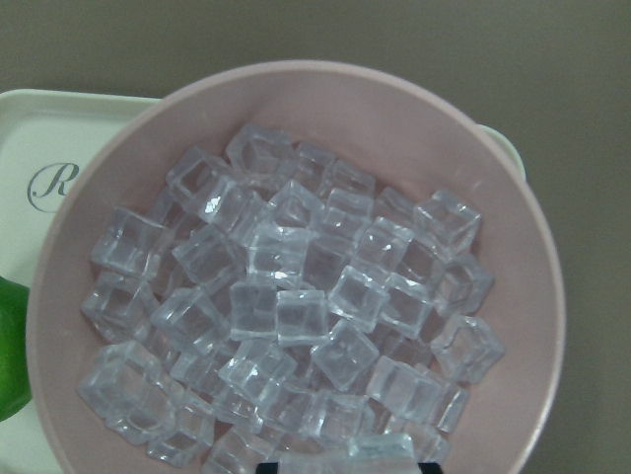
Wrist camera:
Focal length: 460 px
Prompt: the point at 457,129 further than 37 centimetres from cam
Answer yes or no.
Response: no

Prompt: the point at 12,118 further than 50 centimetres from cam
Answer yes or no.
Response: no

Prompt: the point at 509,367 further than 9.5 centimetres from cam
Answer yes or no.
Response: yes

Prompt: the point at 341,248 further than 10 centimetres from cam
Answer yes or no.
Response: yes

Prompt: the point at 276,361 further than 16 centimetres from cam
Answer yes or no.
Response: yes

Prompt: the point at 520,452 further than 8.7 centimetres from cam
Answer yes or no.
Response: yes

